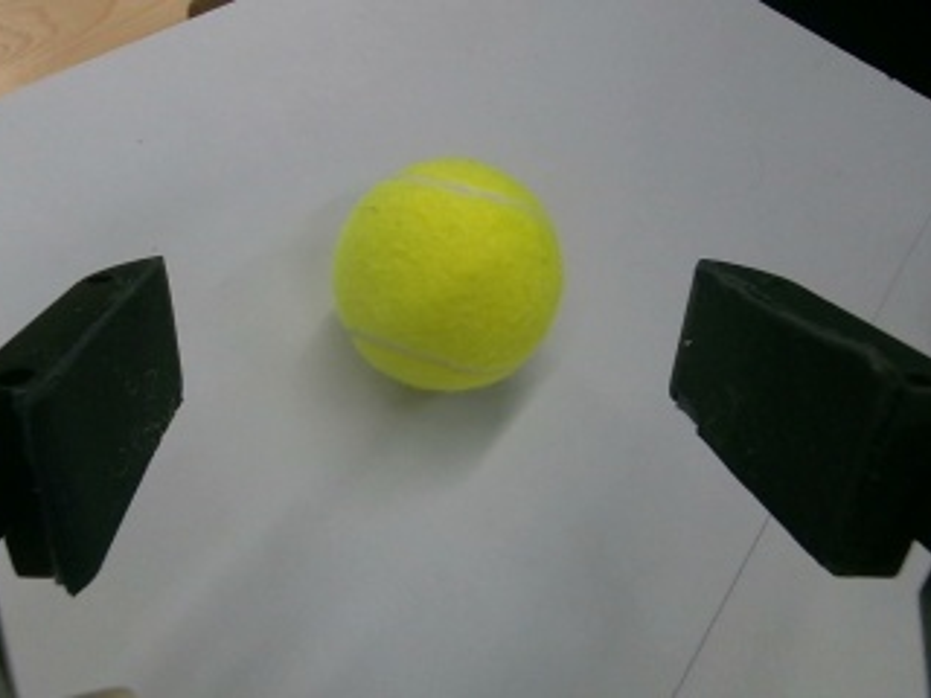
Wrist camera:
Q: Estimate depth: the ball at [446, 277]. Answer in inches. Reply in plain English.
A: The ball at [446, 277] appears at a camera distance of 6 inches.
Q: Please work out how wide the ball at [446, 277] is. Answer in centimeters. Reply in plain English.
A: For the ball at [446, 277], the width is 6 centimeters.
